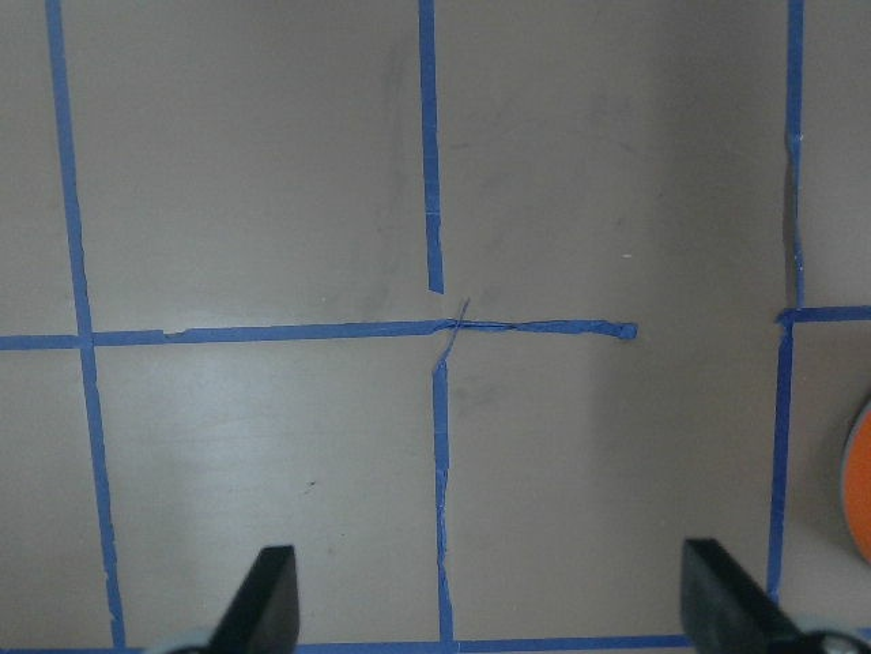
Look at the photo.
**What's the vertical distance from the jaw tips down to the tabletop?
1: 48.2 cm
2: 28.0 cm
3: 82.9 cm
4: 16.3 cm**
2

